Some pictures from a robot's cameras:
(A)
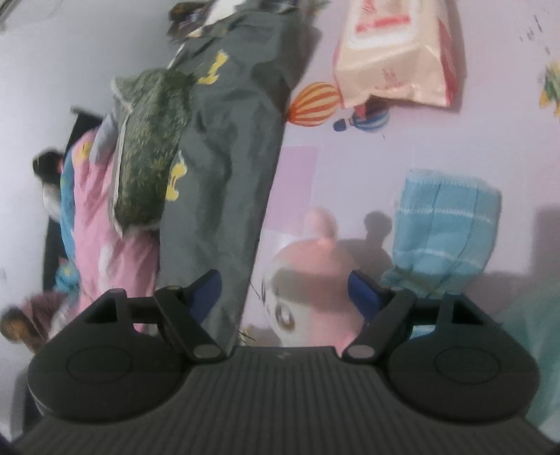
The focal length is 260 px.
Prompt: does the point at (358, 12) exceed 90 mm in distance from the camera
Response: Yes.

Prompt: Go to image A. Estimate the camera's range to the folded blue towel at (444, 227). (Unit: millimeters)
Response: 145

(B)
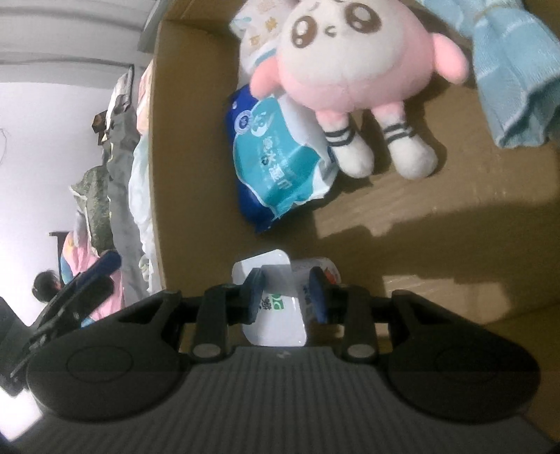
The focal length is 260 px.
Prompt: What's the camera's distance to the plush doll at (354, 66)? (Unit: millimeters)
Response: 115

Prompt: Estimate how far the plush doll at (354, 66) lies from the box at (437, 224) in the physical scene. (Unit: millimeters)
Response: 107

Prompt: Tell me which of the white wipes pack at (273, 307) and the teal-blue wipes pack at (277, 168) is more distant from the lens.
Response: teal-blue wipes pack

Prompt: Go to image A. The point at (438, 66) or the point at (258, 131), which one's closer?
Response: point at (438, 66)

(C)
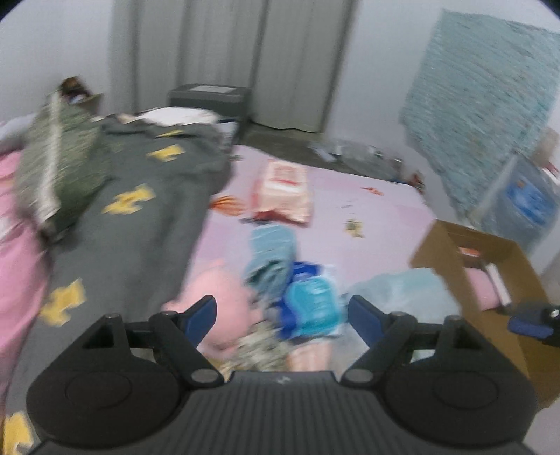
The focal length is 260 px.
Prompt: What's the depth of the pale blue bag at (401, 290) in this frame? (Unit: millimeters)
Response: 313

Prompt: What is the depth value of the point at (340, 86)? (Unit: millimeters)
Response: 1892

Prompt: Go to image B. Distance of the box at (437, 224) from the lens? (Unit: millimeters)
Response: 145

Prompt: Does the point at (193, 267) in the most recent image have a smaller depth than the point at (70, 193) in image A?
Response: Yes.

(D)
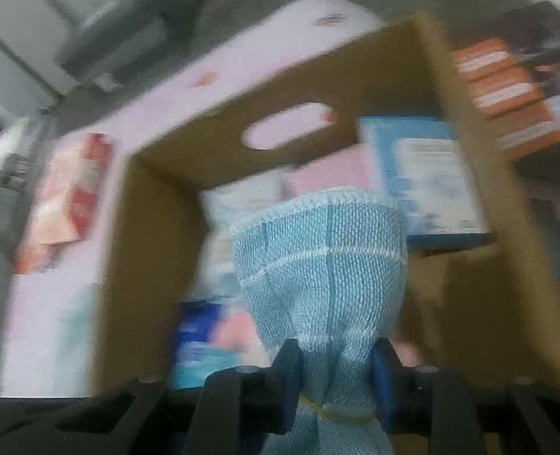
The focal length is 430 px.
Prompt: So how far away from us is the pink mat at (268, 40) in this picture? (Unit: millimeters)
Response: 623

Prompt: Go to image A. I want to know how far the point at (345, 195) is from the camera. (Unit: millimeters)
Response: 242

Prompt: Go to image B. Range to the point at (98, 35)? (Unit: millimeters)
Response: 1618

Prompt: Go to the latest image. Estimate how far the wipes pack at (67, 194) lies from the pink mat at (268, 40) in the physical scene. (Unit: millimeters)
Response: 379

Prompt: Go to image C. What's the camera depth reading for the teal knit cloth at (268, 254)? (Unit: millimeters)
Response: 355

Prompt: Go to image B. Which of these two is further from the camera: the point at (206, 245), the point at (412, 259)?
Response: point at (206, 245)

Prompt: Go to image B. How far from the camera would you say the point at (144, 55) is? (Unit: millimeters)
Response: 2166

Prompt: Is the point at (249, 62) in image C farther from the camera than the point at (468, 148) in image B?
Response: Yes.

